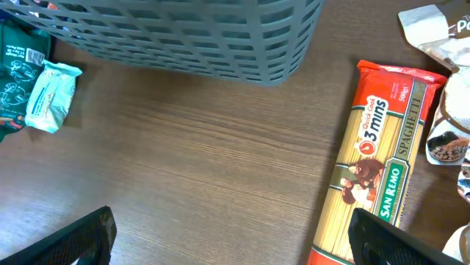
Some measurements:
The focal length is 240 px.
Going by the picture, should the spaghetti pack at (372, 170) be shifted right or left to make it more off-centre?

Right

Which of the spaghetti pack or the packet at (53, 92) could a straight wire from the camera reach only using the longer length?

The packet

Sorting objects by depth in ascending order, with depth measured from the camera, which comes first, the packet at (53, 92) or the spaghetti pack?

The spaghetti pack

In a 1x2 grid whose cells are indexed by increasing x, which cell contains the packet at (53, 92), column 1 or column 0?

Column 0

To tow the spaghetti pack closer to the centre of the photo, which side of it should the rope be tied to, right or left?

Left

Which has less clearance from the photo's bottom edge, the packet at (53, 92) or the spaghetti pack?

The spaghetti pack

